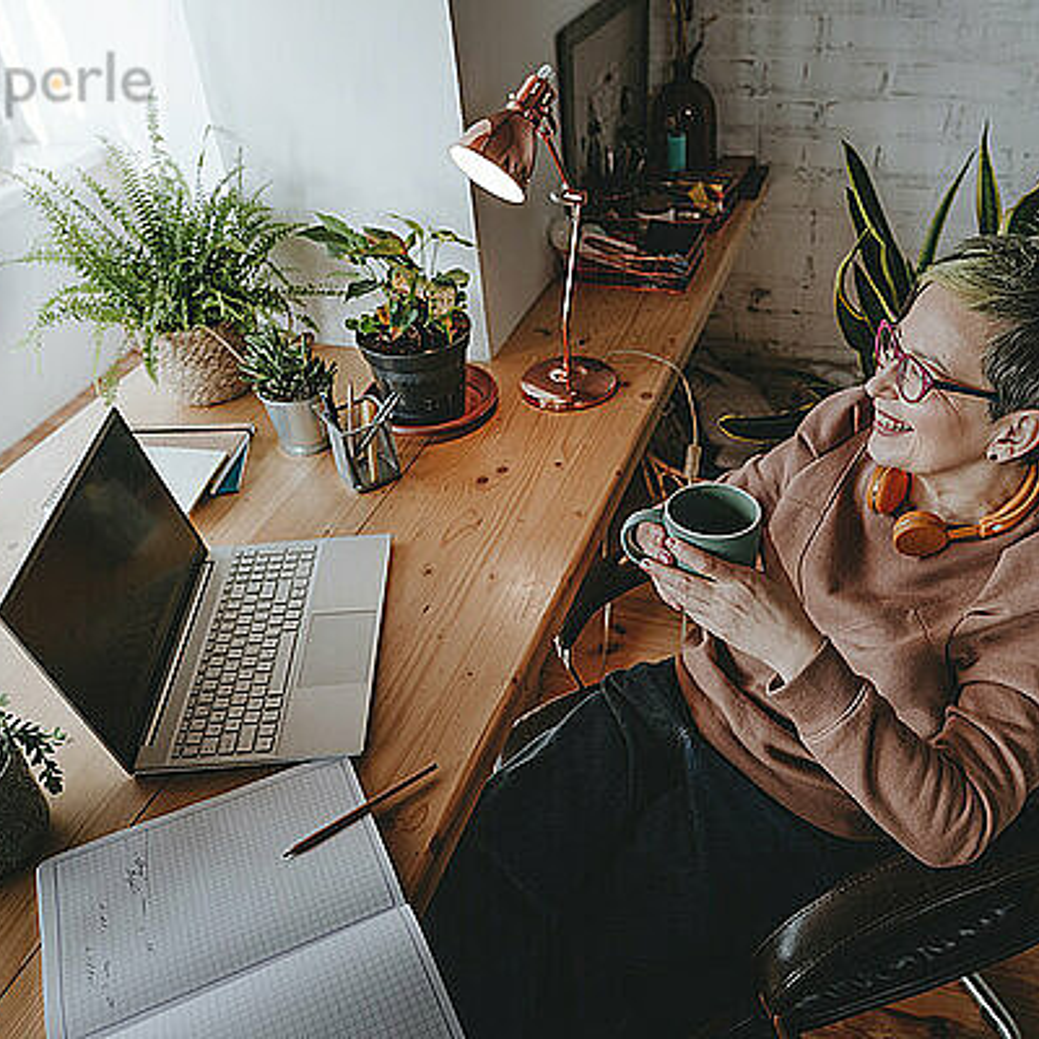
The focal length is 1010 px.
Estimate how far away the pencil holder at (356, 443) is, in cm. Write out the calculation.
Edge pixels: (353, 398), (379, 489)
Real size ~ 14.1 cm
Apparent size = sqrt((379 - 353)**2 + (489 - 398)**2) = 95 px
Distance from the camera = focal length * real size / apparent size = 1010 * 14.1 / 95 = 149.9 cm
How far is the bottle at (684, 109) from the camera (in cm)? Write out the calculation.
Edge pixels: (695, 47), (695, 171)
Real size ~ 29.1 cm
Apparent size = 171 - 47 = 124 px
Distance from the camera = focal length * real size / apparent size = 1010 * 29.1 / 124 = 237.0 cm
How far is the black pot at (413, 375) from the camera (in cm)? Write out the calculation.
Edge pixels: (358, 347), (468, 347)
Real size ~ 17.3 cm
Apparent size = 468 - 358 = 110 px
Distance from the camera = focal length * real size / apparent size = 1010 * 17.3 / 110 = 158.8 cm
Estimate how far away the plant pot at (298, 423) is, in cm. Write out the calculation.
Edge pixels: (260, 399), (328, 448)
Real size ~ 13.4 cm
Apparent size = sqrt((328 - 260)**2 + (448 - 399)**2) = 84 px
Distance from the camera = focal length * real size / apparent size = 1010 * 13.4 / 84 = 161.1 cm
